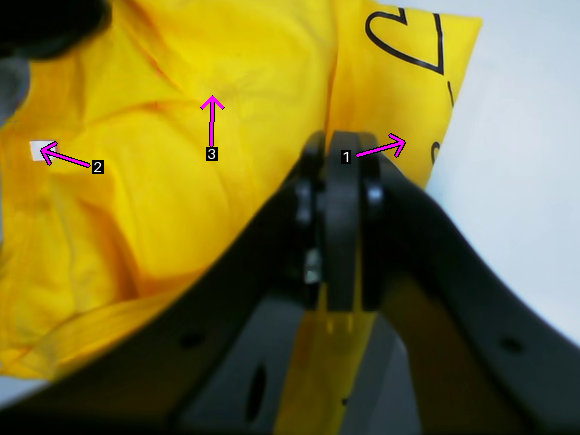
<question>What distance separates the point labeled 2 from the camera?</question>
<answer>23.1 cm</answer>
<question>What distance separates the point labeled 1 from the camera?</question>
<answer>19.0 cm</answer>
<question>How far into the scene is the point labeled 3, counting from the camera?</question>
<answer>21.3 cm</answer>
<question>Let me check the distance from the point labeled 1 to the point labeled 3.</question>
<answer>10.0 cm</answer>
